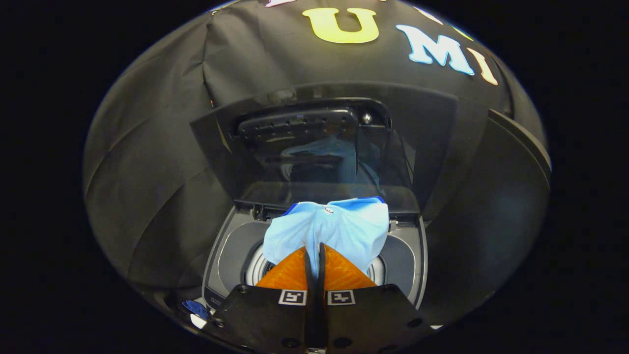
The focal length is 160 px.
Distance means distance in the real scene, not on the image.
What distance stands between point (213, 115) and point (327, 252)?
219mm

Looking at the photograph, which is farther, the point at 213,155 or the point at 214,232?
the point at 214,232

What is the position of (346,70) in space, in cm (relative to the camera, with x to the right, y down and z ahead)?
(11.0, -51.3, 47.9)

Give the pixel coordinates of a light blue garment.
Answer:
[328, 231]

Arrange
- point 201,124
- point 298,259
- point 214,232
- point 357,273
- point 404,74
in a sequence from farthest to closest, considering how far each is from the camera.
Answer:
point 214,232
point 404,74
point 201,124
point 298,259
point 357,273

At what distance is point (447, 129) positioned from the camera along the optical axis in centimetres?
13.1

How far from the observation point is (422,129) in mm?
146

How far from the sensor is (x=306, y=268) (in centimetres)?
9.7

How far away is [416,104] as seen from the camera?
12.2cm

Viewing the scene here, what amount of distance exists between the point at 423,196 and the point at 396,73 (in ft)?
2.012

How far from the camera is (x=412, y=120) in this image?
142mm

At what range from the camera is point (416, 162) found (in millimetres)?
180

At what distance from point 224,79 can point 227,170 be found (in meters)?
0.543

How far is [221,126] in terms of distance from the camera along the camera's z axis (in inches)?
6.80

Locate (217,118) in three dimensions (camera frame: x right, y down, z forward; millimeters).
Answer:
(-130, -95, 161)

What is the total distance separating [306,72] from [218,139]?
0.532 metres

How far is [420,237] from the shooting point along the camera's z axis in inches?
8.02

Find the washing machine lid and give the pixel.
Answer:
(314, 152)

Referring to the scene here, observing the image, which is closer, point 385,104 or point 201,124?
point 385,104
